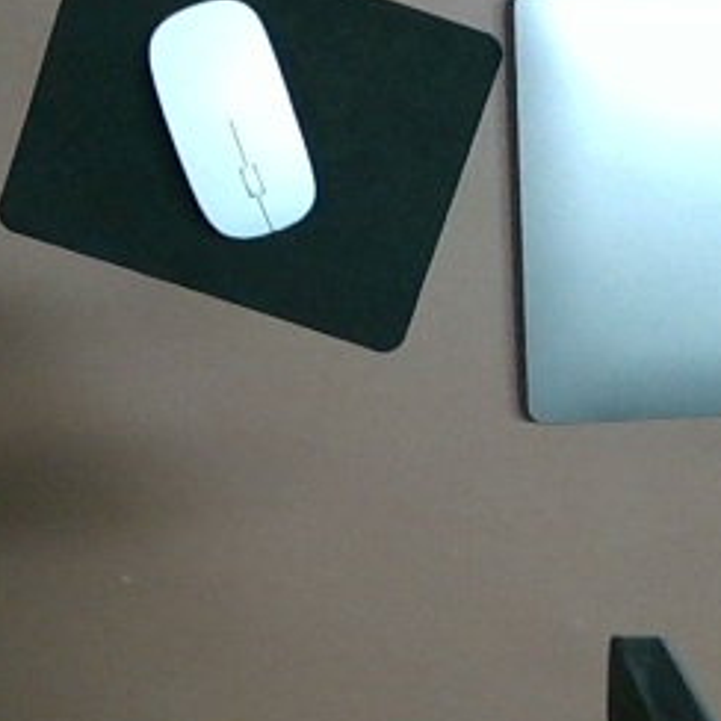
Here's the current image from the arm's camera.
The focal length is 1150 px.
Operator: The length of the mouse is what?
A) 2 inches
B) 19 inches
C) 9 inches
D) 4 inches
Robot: D
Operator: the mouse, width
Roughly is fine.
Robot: 2 inches
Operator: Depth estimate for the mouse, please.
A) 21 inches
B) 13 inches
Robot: A
